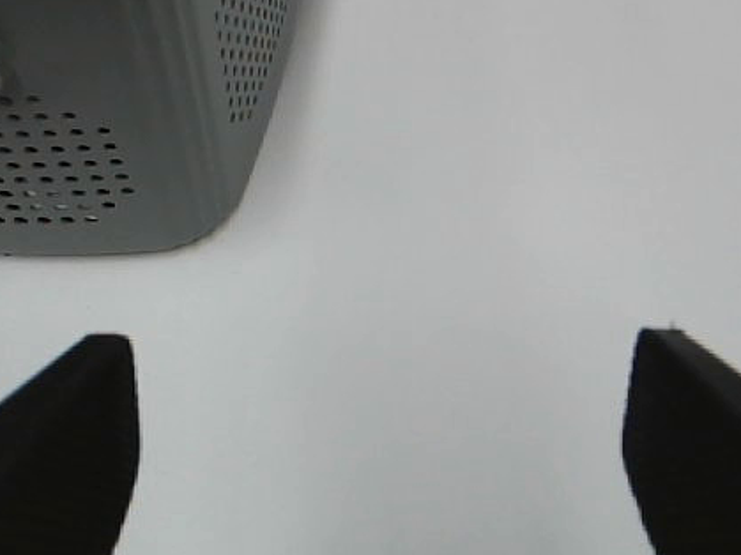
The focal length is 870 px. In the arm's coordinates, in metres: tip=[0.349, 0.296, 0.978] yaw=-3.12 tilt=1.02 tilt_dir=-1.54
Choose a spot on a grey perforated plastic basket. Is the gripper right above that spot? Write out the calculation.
Grey perforated plastic basket: pixel (85, 117)
Going straight down, the gripper lands: below the picture
Gap right in the picture: about -0.112 m
Gap up in the picture: about 0.174 m
Picture right, in the arm's axes = (cos(yaw), sin(yaw)) = (cos(-3.12), sin(-3.12)) = (-1.000, -0.022)
Picture up, in the arm's axes = (-sin(yaw), cos(yaw)) = (0.022, -1.000)
Move = gap right * picture right + gap up * picture up = -0.112 * (-1.000, -0.022) + 0.174 * (0.022, -1.000) = (0.116, -0.172) m
Target = tip + move = (0.349, 0.296) + (0.116, -0.172) = (0.465, 0.124) m
Length of the move = sqrt(0.116^2 + (-0.172)^2) = 0.207 m
Lined up (within 0.02 m)? 0.207 >= 0.02, so no
